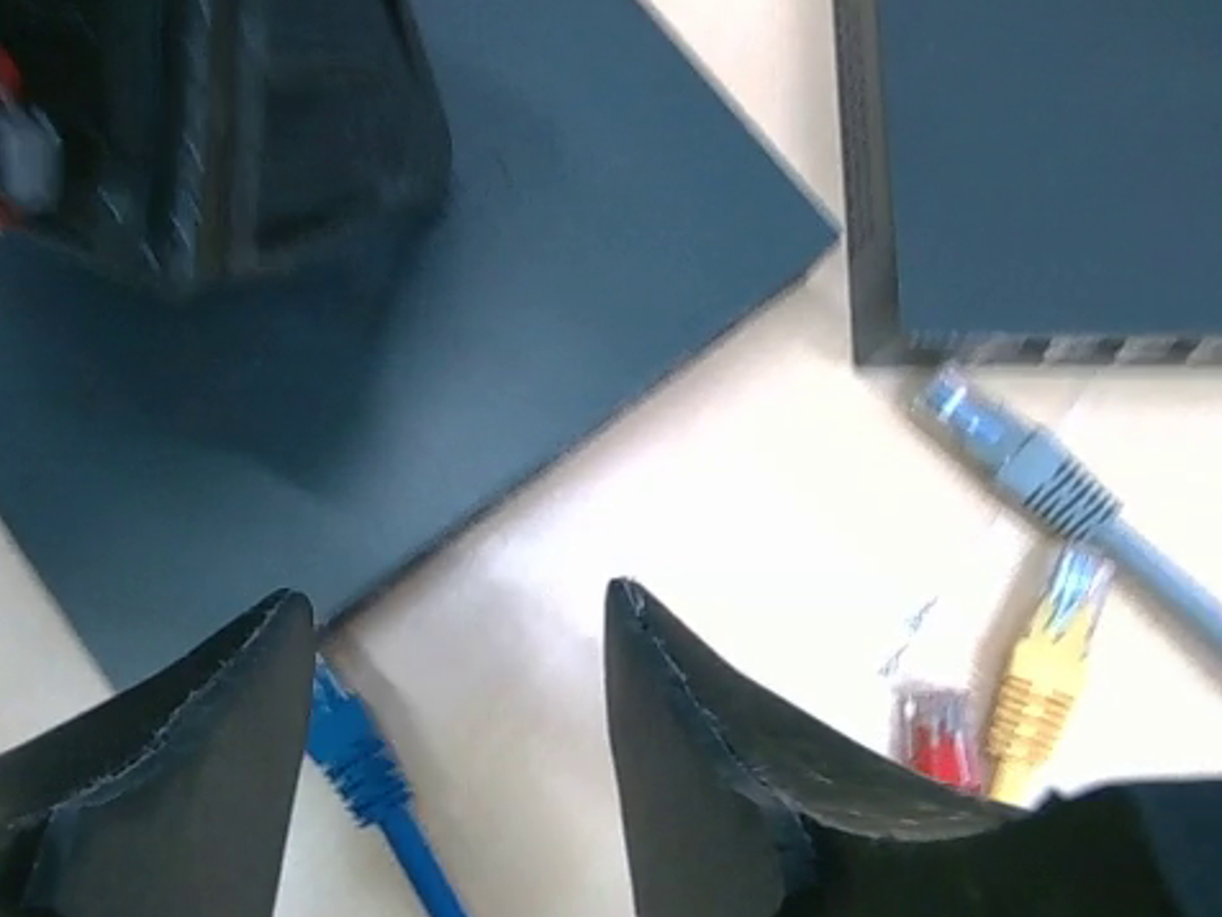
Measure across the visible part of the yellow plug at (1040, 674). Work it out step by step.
True size ≈ 1.4 cm
Opposite edges: (1010, 663), (1080, 689)
Apparent size = √((1080 − 1010)² + (689 − 663)²) = 75 px
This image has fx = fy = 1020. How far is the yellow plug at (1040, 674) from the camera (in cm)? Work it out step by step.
Depth = focal length × true size ÷ apparent size = 1020 × 1.4 ÷ 75 = 19.0 cm
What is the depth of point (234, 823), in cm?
10.4
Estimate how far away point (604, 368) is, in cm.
19.0
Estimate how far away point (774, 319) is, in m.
0.217
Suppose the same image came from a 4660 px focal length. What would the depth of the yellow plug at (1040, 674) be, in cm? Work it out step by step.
Depth = focal length × true size ÷ apparent size = 4660 × 1.4 ÷ 75 = 87.0 cm
